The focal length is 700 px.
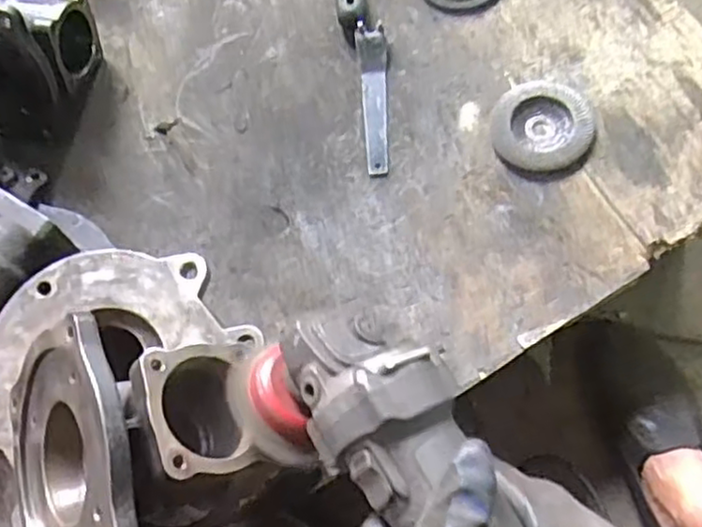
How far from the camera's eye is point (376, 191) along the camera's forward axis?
695 millimetres

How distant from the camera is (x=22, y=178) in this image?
2.284ft

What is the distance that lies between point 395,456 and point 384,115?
17.58 inches

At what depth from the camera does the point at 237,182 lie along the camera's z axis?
70.9 centimetres

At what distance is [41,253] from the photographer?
1.923ft

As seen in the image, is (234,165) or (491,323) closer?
(491,323)

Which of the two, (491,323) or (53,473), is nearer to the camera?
(53,473)

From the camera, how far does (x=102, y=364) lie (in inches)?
15.13

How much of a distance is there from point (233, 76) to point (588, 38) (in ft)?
1.219

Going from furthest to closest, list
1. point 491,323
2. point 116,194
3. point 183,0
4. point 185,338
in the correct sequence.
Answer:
point 183,0
point 116,194
point 491,323
point 185,338

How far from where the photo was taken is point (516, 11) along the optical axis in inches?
29.47

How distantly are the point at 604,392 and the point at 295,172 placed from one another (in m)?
0.405

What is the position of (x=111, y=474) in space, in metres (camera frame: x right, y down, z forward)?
(-0.121, 0.106, 0.355)

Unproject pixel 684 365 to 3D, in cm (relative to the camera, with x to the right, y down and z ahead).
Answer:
(35.7, 10.9, 75.3)

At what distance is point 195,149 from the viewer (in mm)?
724

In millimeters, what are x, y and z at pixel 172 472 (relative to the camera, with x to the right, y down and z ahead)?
(-95, 111, 376)

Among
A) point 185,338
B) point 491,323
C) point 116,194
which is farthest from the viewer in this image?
point 116,194

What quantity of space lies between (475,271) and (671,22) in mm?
339

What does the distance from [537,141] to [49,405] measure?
498mm

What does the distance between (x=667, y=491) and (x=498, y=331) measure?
224 millimetres

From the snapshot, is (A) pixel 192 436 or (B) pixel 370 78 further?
(B) pixel 370 78

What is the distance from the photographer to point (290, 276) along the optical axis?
67.5 cm

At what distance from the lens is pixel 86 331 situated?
39.2 centimetres
